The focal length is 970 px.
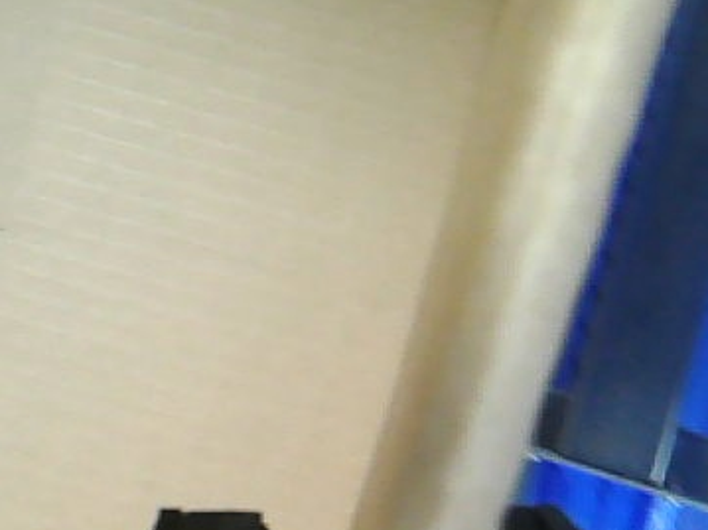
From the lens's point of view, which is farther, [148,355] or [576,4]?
[148,355]

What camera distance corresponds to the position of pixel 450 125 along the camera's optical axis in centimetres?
30.3

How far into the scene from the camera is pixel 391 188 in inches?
11.85

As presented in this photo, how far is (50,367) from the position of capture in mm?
303

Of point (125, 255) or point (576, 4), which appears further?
point (125, 255)

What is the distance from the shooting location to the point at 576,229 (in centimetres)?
8.1

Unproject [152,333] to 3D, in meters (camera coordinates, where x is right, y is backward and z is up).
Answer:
(-0.063, -0.302, -0.022)

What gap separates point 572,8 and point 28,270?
25.5 cm

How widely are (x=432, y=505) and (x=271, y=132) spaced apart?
23.0cm

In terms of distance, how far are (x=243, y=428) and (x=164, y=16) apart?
130 mm

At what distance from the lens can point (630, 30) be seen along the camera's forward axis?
79mm

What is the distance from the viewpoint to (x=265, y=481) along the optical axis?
11.76 inches

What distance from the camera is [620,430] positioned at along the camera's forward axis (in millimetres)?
344

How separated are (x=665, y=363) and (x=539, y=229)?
0.937 ft

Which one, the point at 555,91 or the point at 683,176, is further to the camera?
the point at 683,176

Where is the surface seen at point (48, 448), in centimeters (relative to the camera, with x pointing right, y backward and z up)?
(-9.6, -30.4, -5.8)

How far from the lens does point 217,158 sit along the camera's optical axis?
30.2 cm

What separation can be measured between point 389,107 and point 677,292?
130 millimetres

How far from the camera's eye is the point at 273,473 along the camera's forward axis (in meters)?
0.30

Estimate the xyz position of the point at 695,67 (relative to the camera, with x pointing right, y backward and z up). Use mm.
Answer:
(123, -358, 71)

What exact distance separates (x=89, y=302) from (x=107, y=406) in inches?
1.31
